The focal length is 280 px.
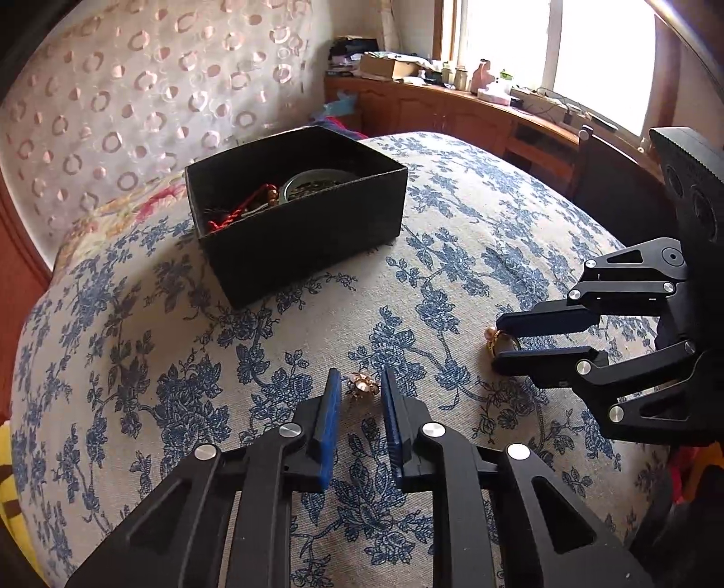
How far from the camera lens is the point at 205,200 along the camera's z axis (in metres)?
0.193

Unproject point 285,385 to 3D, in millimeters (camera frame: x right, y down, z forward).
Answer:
(-38, 38, 130)

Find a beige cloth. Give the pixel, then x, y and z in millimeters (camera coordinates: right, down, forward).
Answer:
[316,334], at (-24, 15, 149)

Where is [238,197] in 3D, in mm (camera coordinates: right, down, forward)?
(-109, -97, 215)

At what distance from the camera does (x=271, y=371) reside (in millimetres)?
134

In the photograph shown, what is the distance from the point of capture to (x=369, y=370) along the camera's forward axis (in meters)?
0.136

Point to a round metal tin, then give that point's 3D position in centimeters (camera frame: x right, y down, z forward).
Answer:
(316, 182), at (-3.5, -9.8, 20.0)

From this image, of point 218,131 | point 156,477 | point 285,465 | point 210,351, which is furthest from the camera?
point 218,131

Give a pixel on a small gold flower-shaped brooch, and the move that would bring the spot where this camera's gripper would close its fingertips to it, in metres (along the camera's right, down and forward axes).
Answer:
(359, 386), offset (-0.001, 0.001, -0.008)

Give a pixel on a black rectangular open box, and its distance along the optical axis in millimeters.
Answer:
(307,235), 150 millimeters

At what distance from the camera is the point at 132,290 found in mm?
168

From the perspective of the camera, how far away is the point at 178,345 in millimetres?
141

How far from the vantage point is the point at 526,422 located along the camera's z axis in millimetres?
116

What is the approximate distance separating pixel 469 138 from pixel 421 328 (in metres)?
1.393

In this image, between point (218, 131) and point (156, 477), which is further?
point (218, 131)

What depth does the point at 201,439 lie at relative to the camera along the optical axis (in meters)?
0.109

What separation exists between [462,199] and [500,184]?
0.084 m

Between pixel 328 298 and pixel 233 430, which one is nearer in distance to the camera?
pixel 233 430

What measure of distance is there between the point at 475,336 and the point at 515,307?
0.042m

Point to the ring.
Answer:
(493, 338)

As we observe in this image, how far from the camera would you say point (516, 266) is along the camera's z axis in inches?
7.24

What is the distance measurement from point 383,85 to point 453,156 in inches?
59.94
